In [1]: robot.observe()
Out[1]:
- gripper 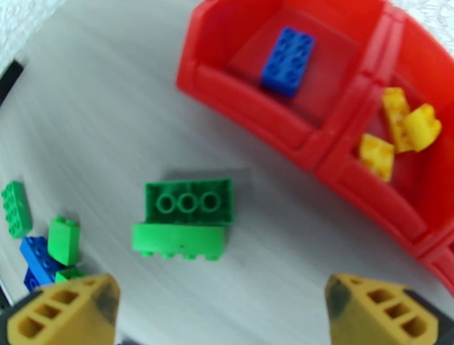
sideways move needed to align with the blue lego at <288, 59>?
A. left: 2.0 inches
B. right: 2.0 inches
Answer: B
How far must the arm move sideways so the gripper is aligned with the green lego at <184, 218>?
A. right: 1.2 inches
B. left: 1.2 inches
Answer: B
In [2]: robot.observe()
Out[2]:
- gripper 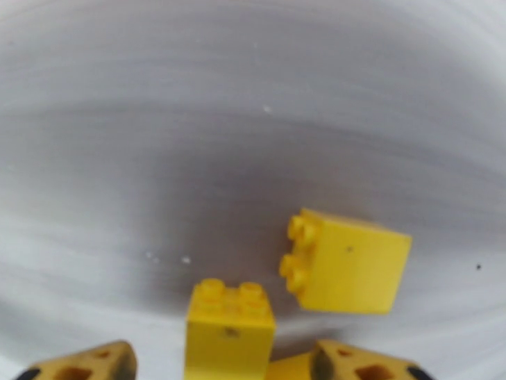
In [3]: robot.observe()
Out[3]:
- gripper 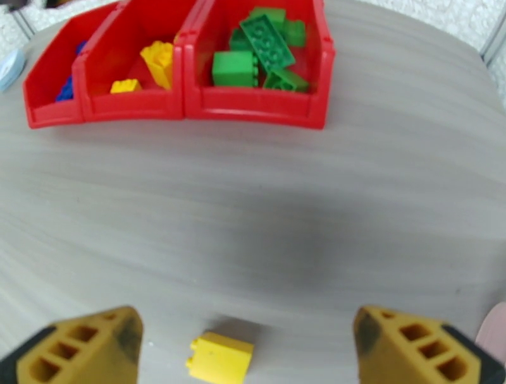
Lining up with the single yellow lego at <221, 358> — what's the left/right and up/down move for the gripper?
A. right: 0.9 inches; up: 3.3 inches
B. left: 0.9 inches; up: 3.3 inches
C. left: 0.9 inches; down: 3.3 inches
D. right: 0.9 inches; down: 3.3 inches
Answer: C
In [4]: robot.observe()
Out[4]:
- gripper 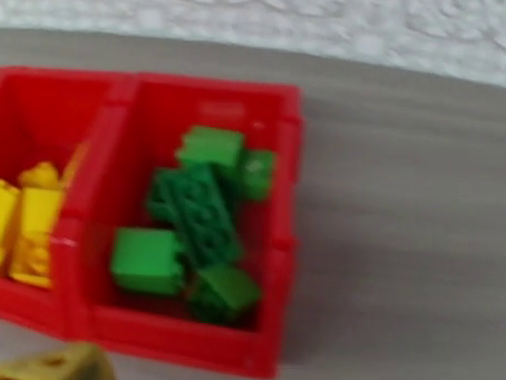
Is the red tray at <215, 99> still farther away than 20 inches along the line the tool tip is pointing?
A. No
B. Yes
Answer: A
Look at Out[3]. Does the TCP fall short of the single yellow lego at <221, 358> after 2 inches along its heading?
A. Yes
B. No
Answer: B
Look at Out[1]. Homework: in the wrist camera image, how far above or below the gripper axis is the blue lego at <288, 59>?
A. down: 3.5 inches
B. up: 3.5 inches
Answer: B
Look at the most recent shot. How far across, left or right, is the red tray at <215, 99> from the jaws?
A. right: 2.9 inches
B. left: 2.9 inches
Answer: B
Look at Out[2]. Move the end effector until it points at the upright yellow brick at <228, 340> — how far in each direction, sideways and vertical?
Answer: Left: 0.1 inches; up: 0.1 inches
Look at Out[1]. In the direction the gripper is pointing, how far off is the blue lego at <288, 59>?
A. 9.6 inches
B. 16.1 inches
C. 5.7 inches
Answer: C
